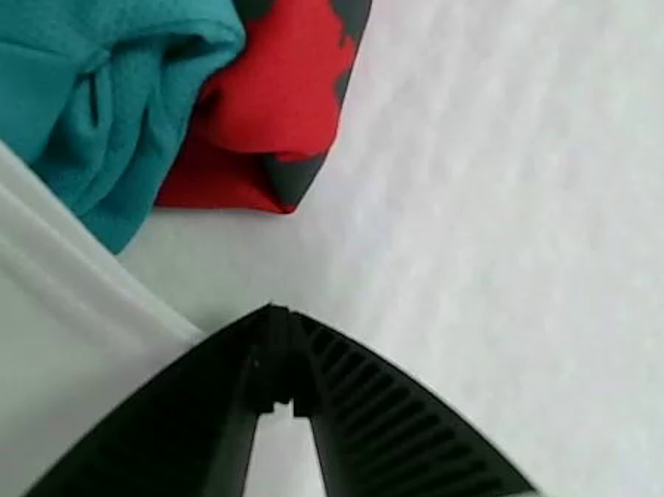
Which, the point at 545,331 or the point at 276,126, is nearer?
the point at 276,126

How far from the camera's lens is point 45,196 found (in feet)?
0.33

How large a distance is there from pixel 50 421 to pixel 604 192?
142 mm

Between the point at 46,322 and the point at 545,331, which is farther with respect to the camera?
the point at 545,331

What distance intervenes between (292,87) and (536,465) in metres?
0.11

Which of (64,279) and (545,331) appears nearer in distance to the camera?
(64,279)

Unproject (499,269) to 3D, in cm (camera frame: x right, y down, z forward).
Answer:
(4.1, 0.5, 16.8)

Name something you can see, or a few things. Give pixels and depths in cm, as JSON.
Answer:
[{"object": "teal shirt", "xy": [36, 6], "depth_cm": 9.4}, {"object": "red shirt", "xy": [286, 50], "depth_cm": 11.4}]

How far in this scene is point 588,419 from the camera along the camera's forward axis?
0.18 metres

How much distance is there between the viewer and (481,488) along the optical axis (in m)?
0.08

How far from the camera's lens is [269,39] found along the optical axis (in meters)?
0.11

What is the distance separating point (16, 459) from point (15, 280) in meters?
0.04

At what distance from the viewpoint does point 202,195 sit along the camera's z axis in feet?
0.45

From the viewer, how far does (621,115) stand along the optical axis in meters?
0.18

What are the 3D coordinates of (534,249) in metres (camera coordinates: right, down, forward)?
(0.051, 0.000, 0.171)

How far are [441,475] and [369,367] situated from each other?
1.04 inches

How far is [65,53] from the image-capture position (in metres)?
0.10

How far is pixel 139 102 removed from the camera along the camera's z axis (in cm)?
10.9
